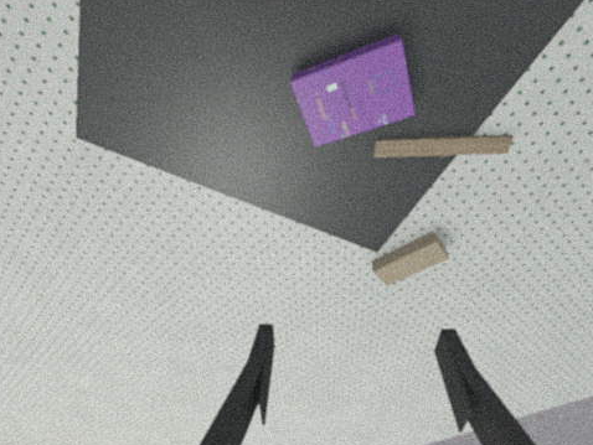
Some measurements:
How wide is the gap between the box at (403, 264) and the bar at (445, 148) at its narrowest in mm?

86 millimetres

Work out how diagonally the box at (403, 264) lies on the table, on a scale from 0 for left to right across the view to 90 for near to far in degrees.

40°

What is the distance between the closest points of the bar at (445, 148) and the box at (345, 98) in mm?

18 millimetres

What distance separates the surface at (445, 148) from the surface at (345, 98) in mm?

100 millimetres

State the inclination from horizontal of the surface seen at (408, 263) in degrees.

1°

